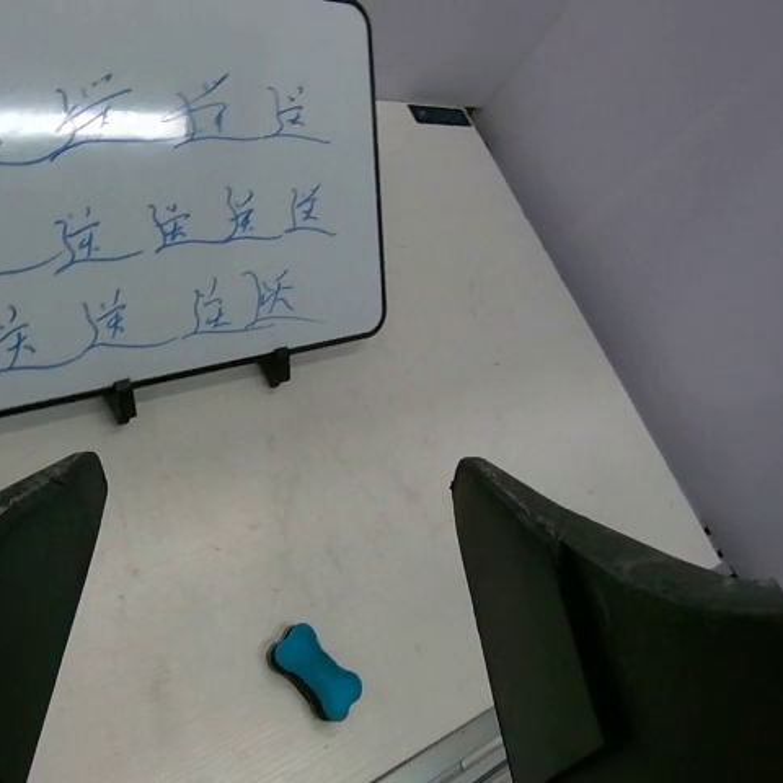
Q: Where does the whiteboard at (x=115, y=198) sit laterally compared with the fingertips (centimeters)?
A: Left by 13.1 centimeters.
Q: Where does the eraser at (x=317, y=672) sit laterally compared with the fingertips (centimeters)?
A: Right by 1.9 centimeters.
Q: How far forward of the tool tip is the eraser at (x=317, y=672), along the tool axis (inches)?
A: 2.4 inches.
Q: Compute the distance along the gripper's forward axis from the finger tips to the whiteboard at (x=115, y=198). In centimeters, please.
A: 32.5 centimeters.
